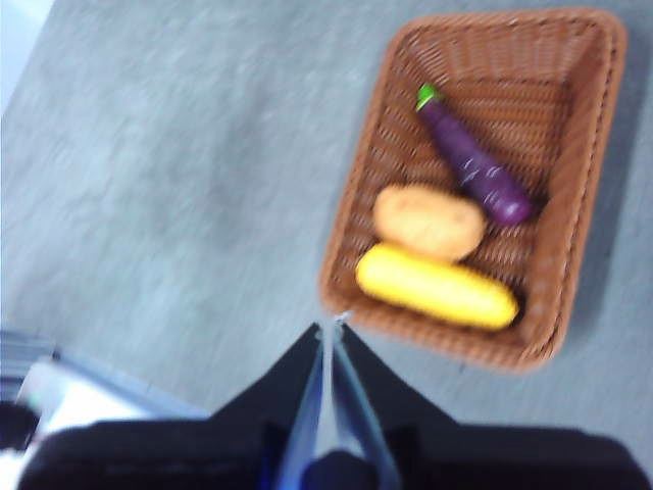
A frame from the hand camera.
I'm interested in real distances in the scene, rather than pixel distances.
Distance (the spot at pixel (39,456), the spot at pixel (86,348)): 603 mm.
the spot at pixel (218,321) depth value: 508 mm.
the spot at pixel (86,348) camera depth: 579 mm.
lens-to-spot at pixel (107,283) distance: 594 mm.
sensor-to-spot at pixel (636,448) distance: 330 mm.
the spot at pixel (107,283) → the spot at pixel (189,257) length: 131 mm.
